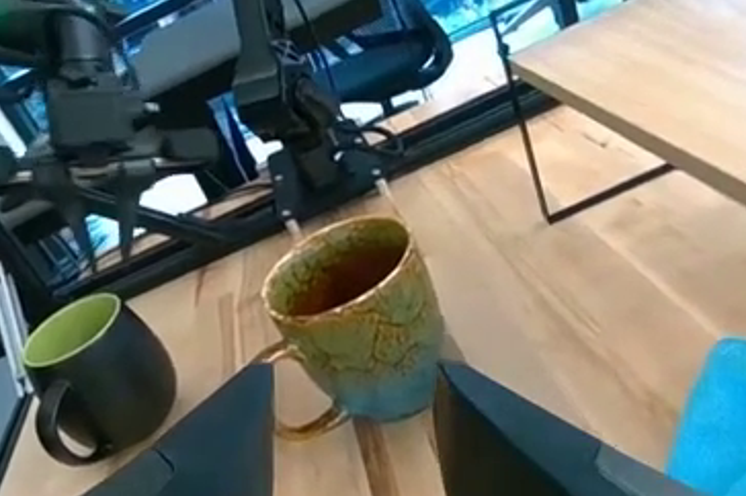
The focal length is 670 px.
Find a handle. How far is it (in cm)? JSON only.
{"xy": [302, 429], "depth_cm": 45.6}
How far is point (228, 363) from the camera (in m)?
0.584
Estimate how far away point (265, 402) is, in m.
0.090
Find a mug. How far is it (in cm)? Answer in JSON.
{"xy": [97, 359], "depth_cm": 48.1}
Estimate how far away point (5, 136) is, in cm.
344.5
